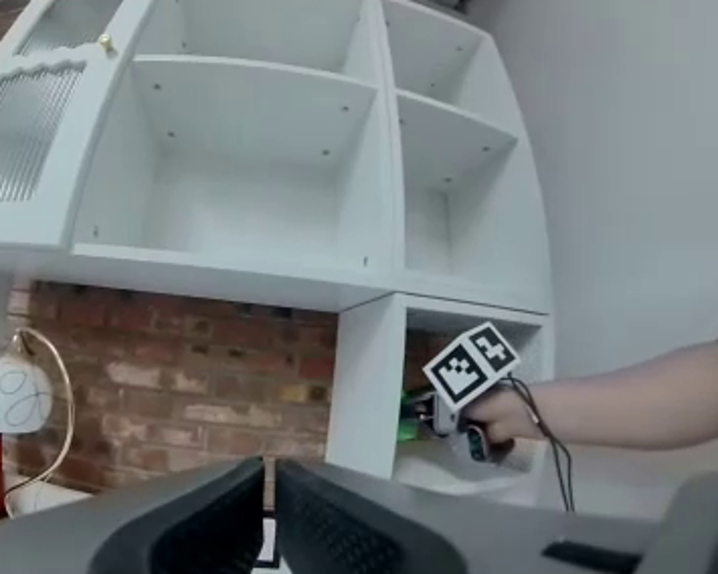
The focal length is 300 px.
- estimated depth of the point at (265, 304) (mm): 568
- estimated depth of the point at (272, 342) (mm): 614
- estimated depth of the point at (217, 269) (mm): 325
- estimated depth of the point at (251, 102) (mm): 461
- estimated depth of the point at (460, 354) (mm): 353
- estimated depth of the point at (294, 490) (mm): 90
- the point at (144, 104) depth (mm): 411
